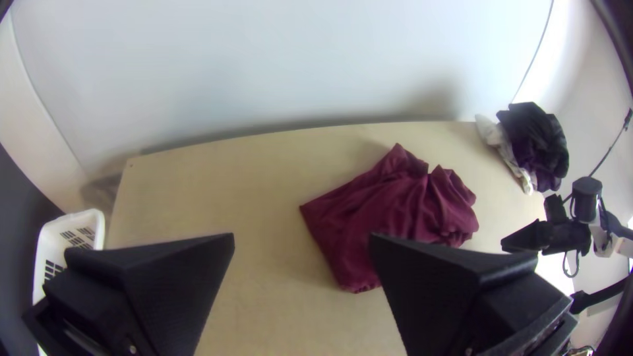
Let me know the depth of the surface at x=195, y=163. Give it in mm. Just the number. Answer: 468
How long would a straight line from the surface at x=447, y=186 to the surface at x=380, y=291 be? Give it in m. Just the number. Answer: 0.243
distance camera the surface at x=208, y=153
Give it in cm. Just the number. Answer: 48.5
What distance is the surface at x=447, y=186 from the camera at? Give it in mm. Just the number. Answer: 387
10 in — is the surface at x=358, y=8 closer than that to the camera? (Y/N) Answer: N
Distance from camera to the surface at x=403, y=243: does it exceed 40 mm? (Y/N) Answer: Y
